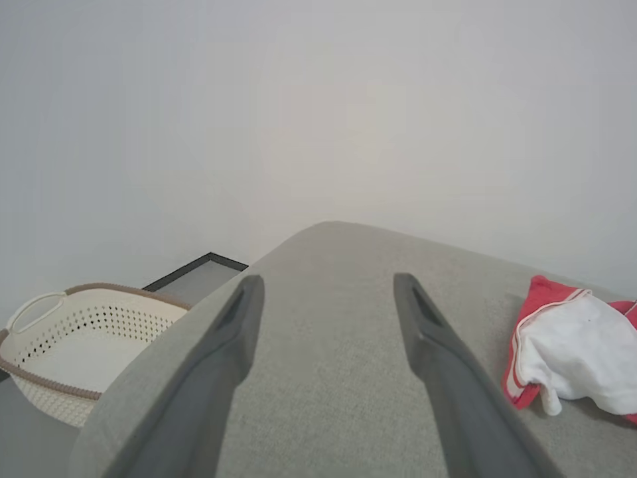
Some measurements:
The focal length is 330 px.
(1) Seen from the camera, which is farther off, pixel x=332, y=259 or pixel x=574, y=197?
Solution: Looks like pixel x=574, y=197.
(2) How far from pixel x=332, y=259 is pixel x=596, y=328 (centimetres)? Round it.
Solution: roughly 29 centimeters
(3) Hey, which is nearer the camera, pixel x=596, y=328 or pixel x=598, y=261?
Solution: Pixel x=596, y=328 is in front.
(4) what's the real distance pixel x=574, y=197 to pixel x=452, y=255
Give it in centimetres. Round it.
Solution: Estimated: 37 centimeters.
(5) I want to know how far pixel x=452, y=255 is from the camera. Give it in centimetres. Round it.
Solution: Pixel x=452, y=255 sits about 46 centimeters away.
(6) Quick one: depth of pixel x=418, y=423 (centimetres)? Round it.
Solution: About 25 centimeters from the camera.
(7) Need depth of pixel x=54, y=364 from the camera. Give it in centimetres. Round it.
Solution: It's roughly 54 centimeters from the lens.
